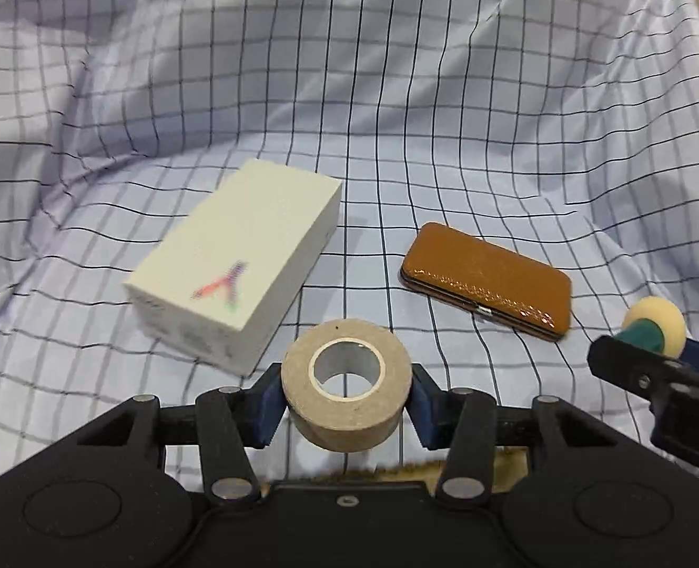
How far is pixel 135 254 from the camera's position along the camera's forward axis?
0.316m

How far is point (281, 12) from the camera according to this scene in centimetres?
35.4

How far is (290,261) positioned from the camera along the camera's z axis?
0.263m

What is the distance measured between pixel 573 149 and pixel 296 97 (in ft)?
1.153

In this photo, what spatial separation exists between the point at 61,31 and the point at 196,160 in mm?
275

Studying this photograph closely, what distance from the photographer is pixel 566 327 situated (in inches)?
11.24

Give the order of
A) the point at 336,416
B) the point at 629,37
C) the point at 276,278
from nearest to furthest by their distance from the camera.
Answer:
1. the point at 336,416
2. the point at 276,278
3. the point at 629,37

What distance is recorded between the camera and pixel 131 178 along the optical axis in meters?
0.381

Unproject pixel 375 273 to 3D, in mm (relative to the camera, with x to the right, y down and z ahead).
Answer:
(22, -9, 332)

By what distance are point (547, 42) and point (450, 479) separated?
1.595ft

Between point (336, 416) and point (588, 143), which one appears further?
point (588, 143)

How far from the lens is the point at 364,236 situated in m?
0.365

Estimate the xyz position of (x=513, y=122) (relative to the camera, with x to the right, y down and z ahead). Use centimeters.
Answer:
(20.2, -19.8, 42.5)

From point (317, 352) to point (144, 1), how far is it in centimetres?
47.3

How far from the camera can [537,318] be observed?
0.289 metres

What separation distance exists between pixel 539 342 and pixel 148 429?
0.951 feet

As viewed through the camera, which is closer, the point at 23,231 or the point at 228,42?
the point at 23,231

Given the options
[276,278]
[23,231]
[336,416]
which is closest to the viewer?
[336,416]

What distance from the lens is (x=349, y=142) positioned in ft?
1.520

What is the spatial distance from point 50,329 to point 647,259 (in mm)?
582

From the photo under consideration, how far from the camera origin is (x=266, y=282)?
0.786 feet

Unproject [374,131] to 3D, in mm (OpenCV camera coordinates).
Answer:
(30, -188, 458)
